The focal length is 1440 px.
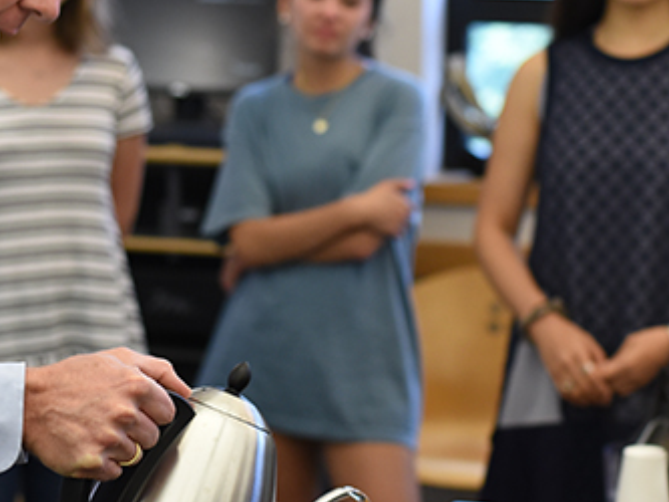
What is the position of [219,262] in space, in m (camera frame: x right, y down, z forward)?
(-0.33, 0.03, 4.24)

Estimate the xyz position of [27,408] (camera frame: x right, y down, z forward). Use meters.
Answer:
(-0.29, 0.15, 1.39)

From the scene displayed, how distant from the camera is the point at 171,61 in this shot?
447 cm

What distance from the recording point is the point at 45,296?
2.63 metres

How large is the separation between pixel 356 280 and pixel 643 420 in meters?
0.73

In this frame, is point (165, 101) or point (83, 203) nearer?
point (83, 203)

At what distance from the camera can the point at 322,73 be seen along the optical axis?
2.97 metres

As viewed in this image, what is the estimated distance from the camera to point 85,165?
8.81 ft

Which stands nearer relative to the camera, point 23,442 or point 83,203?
point 23,442

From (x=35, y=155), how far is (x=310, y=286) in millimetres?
585

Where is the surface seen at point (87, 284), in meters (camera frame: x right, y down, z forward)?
(-0.45, 0.06, 2.68)

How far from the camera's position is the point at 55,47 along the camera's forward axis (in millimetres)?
2746

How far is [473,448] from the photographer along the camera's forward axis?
3.68 metres

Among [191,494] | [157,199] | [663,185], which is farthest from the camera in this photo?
[157,199]

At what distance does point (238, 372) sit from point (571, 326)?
3.86 feet

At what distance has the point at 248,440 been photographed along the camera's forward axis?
4.29ft

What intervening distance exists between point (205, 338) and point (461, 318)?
31.3 inches

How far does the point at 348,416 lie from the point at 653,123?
2.74ft

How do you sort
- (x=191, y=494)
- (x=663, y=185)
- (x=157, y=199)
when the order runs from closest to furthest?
(x=191, y=494) < (x=663, y=185) < (x=157, y=199)

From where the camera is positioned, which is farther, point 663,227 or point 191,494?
point 663,227

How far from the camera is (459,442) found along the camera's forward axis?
373 centimetres

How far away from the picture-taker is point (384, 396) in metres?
2.83

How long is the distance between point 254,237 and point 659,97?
0.87 m
